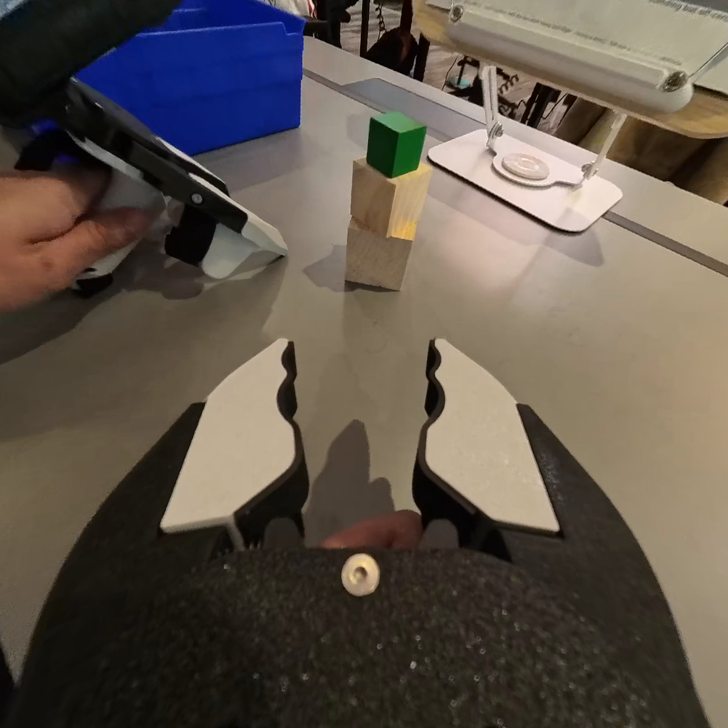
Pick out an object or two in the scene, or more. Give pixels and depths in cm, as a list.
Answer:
- big wooden cube [376, 258]: 24.3 cm
- grey bench [512, 334]: 25.1 cm
- small green cube [395, 143]: 17.9 cm

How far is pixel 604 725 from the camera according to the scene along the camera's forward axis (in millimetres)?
36

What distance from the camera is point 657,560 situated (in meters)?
0.168

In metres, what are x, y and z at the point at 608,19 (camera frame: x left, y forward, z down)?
(-0.192, 0.240, -0.270)

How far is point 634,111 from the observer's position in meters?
0.247

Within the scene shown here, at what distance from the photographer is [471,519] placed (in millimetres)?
64

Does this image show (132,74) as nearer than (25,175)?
No

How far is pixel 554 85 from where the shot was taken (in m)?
0.272

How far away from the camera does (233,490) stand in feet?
0.217

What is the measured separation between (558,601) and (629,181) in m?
0.593

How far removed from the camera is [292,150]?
1.280 feet

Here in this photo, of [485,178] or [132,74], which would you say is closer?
[132,74]

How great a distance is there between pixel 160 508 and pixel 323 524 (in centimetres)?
11.8

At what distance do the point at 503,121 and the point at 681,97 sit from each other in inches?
14.00

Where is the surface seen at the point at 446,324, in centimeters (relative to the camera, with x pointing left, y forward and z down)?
(-6.8, 25.1, -3.3)

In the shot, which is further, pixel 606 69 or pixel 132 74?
pixel 132 74

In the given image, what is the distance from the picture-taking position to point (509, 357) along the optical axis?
23.8 centimetres

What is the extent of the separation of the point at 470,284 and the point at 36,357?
330mm
